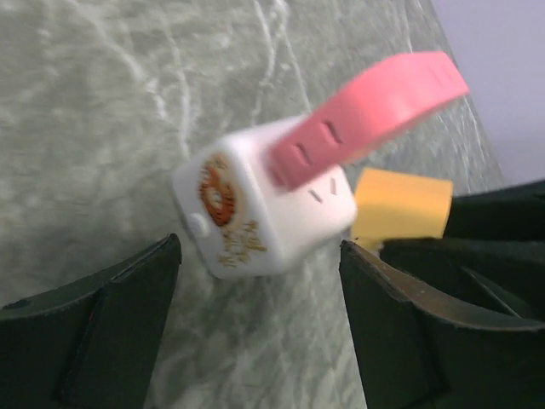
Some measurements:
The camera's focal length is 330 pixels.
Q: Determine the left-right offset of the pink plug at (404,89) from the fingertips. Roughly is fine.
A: Right by 4 cm.
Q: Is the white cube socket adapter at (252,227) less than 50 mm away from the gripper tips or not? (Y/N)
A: Y.
